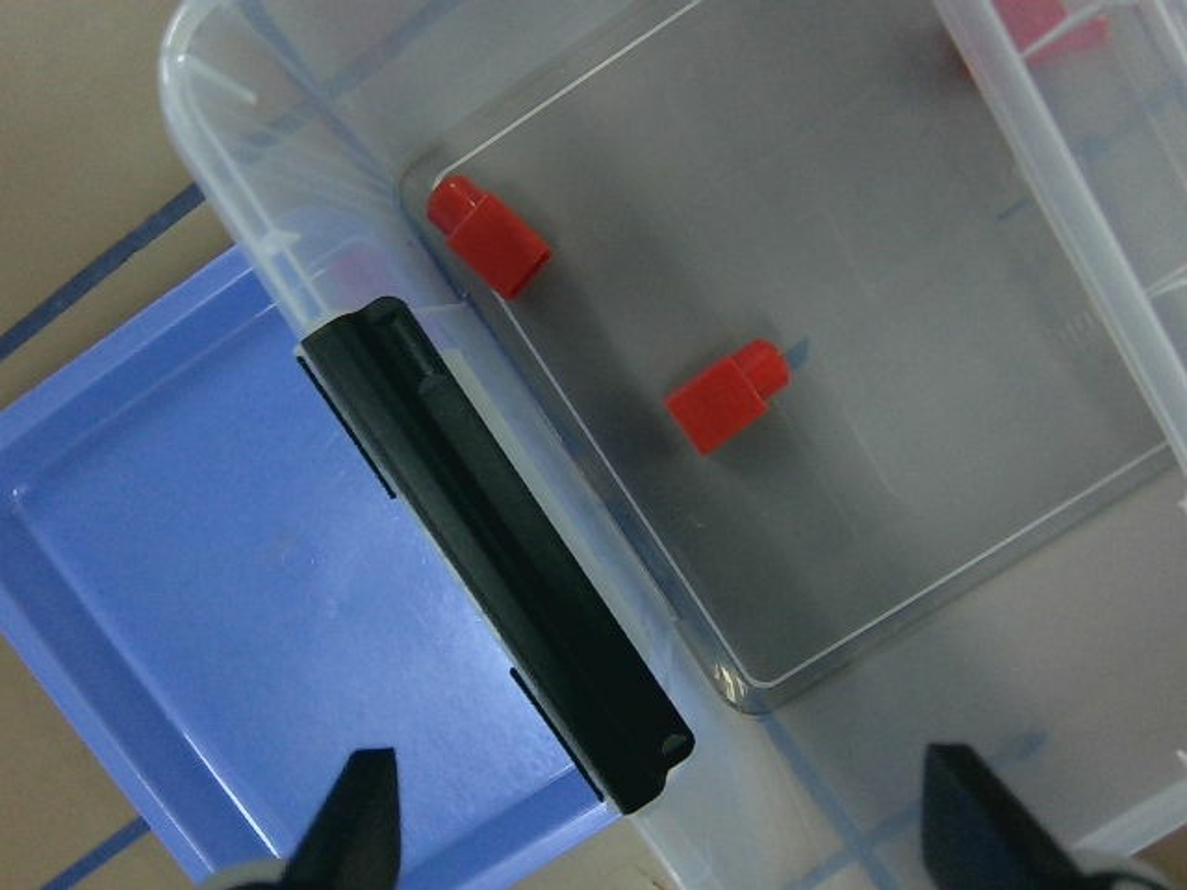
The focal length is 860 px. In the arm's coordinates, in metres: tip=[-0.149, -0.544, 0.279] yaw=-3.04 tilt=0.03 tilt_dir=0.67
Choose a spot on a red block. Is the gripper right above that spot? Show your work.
Red block: pixel (485, 230)
Where the gripper would land: (636, 495)
Gap right in the picture ≈ -0.068 m
Gap up in the picture ≈ 0.129 m
Picture right, in the arm's axes = (cos(yaw), sin(yaw)) = (cos(-3.04), sin(-3.04)) = (-0.995, -0.101)
Picture up, in the arm's axes = (-sin(yaw), cos(yaw)) = (0.101, -0.995)
Move = gap right × picture right + gap up × picture up = -0.068 × (-0.995, -0.101) + 0.129 × (0.101, -0.995) = (0.081, -0.121) m
New position = tip + move = (-0.149, -0.544) + (0.081, -0.121) = (-0.068, -0.665) m
Distance to move = √(0.081² + (-0.121)²) = 0.146 m
Lined up (within 0.02 m)? 0.146 ≥ 0.02, so no
